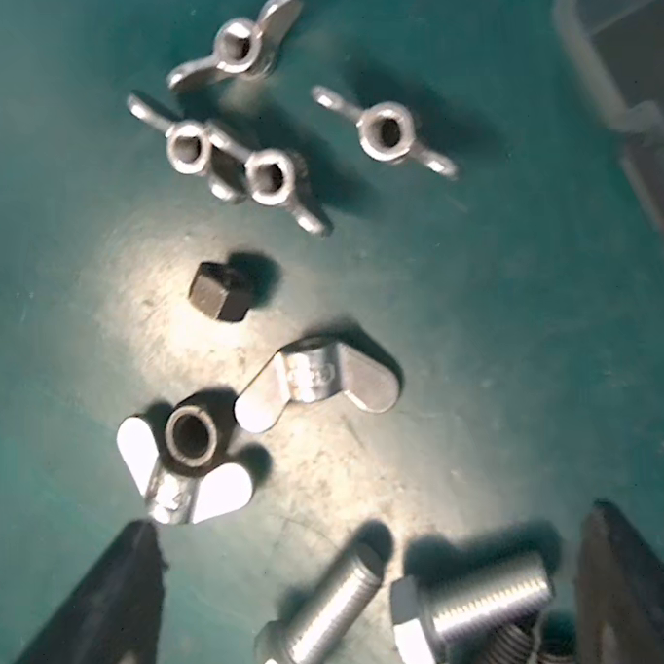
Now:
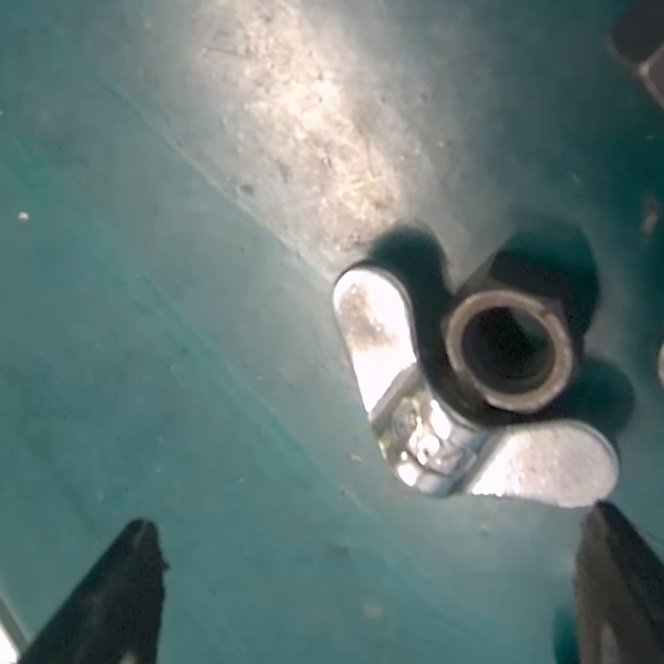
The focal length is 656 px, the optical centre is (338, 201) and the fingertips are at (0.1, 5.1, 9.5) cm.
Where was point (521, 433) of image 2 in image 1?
[206, 476]
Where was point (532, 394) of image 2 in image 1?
[206, 454]
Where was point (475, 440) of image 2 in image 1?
[187, 486]
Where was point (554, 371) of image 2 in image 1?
[211, 439]
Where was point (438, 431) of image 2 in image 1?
[170, 488]
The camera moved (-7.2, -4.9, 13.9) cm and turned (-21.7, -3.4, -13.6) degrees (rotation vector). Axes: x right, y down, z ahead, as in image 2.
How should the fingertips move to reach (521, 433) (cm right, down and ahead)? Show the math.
Match in image 1: (206, 476)
Lens distortion: small
Without the rotation = (206, 476) rotated by (21.7, 3.4, 13.6) degrees = (226, 183)
Parallax in x = 226 − 521 = -295 px
Pixels from centre = 226 − 338 = -112 px
Depth = (focal length × move right − pixels from centre × move ahead) ÷ parallax = (656 × (-7.2) − (-112) × 13.9) ÷ (-295) = (-4723.2 − (-1556.8)) ÷ (-295) = -3166.4 ÷ (-295) = 10.7 cm
Right of the camera ≈ 3.0 cm
Down from the camera ≈ 3.5 cm
From the fingertips = (right, down, depth) − fingertips = (3.0, 3.5, 10.7) − (0.1, 5.1, 9.5) = (2.9, -1.6, 1.2) cm
Would the fingertips close on that exact spot? no
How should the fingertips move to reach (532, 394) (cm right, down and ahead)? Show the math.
Match in image 1: (206, 454)
Lens distortion: small
Without the rotation = (206, 454) rotated by (21.7, 3.4, 13.6) degrees = (229, 165)
Parallax in x = 229 − 532 = -303 px
Pixels from centre = 229 − 338 = -109 px
Depth = (focal length × move right − pixels from centre × move ahead) ÷ parallax = (656 × (-7.2) − (-109) × 13.9) ÷ (-303) = (-4723.2 − (-1515.1)) ÷ (-303) = -3208.1 ÷ (-303) = 10.6 cm
Right of the camera ≈ 3.1 cm
Down from the camera ≈ 2.9 cm
From the fingertips = (right, down, depth) − fingertips = (3.1, 2.9, 10.6) − (0.1, 5.1, 9.5) = (3.0, -2.2, 1.1) cm
Would the fingertips close on that exact spot? no
